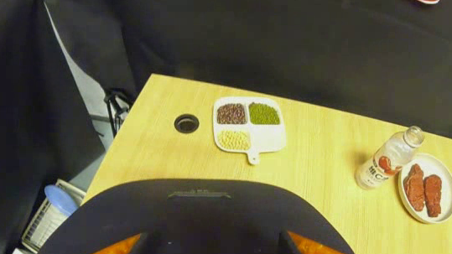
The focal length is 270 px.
**How wide does the small divided dish at (246, 116) measure? Write numbers in words.**
Sixteen centimetres

